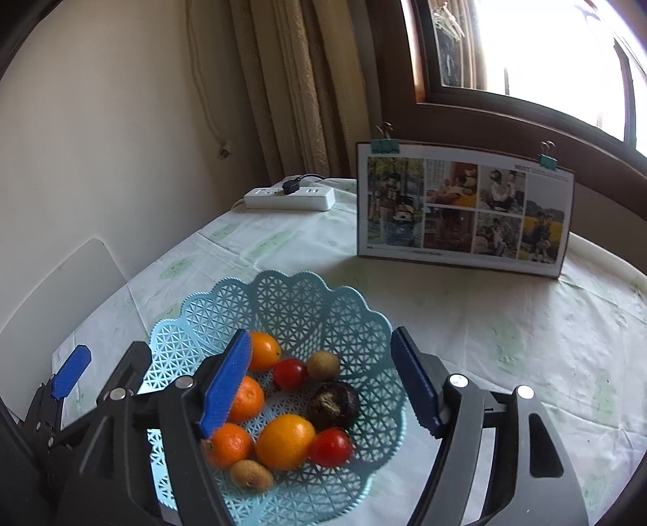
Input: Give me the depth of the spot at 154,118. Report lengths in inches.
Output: 19.3 inches.
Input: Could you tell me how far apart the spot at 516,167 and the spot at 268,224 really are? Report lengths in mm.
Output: 390 millimetres.
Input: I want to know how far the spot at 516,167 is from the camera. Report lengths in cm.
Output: 20.4 centimetres.
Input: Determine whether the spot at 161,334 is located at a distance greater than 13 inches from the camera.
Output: No.
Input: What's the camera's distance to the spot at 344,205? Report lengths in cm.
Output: 44.4 centimetres.
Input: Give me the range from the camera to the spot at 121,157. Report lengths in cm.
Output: 46.1 centimetres.
